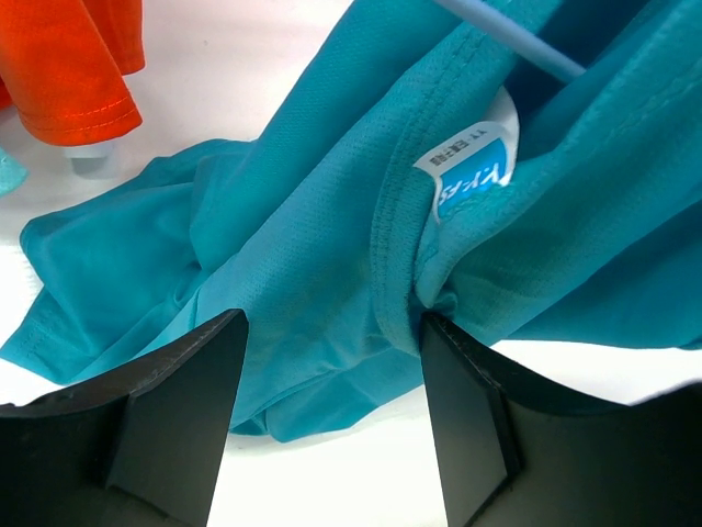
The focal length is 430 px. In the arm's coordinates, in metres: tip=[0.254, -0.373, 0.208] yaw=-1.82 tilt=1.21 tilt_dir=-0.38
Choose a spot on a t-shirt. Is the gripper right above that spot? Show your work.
T-shirt: pixel (296, 231)
Going straight down, the gripper lands at: (323, 323)
Offset right in the image ≈ -0.016 m
Offset up in the image ≈ 0.024 m
Image right, in the arm's axes = (cos(yaw), sin(yaw)) = (cos(-1.82), sin(-1.82)) = (-0.247, -0.969)
Image up, in the arm's axes = (-sin(yaw), cos(yaw)) = (0.969, -0.247)
Move = offset right × image right + offset up × image up = -0.016 × (-0.247, -0.969) + 0.024 × (0.969, -0.247) = (0.027, 0.010) m
Target = tip + move = (0.254, -0.373) + (0.027, 0.010) = (0.281, -0.363) m
Distance to move = √(0.027² + 0.010²) = 0.029 m
Lined up (within 0.02 m)? 0.029 ≥ 0.02, so no
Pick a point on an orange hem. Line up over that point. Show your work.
Orange hem: pixel (77, 66)
Going straight down, the gripper lands at: (323, 323)
Offset right in the image ≈ -0.096 m
Offset up in the image ≈ 0.091 m
Image right, in the arm's axes = (cos(yaw), sin(yaw)) = (cos(-1.82), sin(-1.82)) = (-0.247, -0.969)
Image up, in the arm's axes = (-sin(yaw), cos(yaw)) = (0.969, -0.247)
Move = offset right × image right + offset up × image up = -0.096 × (-0.247, -0.969) + 0.091 × (0.969, -0.247) = (0.112, 0.071) m
Target = tip + move = (0.254, -0.373) + (0.112, 0.071) = (0.366, -0.302) m
Distance to move = √(0.112² + 0.071²) = 0.133 m
Lined up before the move (within 0.02 m)? 0.133 ≥ 0.02, so no
